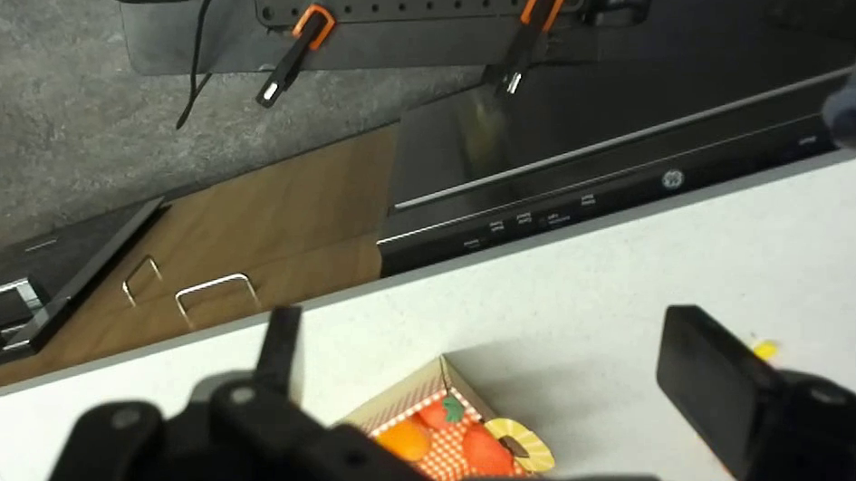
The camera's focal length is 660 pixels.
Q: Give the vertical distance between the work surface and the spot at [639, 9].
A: about 0.0 centimeters
